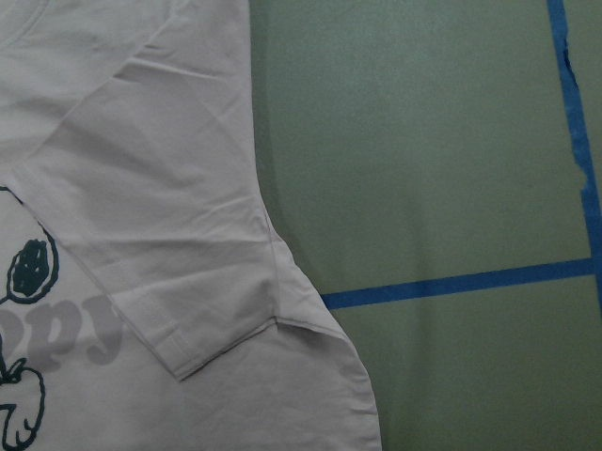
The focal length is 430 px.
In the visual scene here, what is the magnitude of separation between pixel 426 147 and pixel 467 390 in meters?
0.147

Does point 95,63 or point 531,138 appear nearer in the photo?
point 531,138

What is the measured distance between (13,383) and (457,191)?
0.302 meters

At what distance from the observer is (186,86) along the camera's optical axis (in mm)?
279

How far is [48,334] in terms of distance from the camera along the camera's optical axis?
274 millimetres

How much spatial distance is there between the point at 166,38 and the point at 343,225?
16.6cm

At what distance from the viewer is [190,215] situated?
27.1 cm

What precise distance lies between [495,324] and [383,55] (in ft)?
0.582

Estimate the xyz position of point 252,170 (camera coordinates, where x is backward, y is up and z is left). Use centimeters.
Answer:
(-27.3, 3.4, 3.1)

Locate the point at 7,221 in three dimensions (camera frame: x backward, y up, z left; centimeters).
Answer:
(-28.1, 0.2, 19.1)

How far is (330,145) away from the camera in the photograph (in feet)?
0.889

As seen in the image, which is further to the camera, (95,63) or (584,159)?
(95,63)

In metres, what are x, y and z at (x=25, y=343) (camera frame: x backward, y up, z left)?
(-0.274, -0.076, 0.175)

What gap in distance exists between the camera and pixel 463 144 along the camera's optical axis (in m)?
0.265

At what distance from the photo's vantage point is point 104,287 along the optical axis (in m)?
0.273

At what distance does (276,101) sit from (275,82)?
0.012 metres

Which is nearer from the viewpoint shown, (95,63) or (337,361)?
(337,361)

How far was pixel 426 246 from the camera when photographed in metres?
0.263

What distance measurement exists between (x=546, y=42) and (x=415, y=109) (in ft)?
0.294

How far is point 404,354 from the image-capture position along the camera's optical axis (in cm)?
25.9

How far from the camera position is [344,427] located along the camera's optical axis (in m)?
0.259
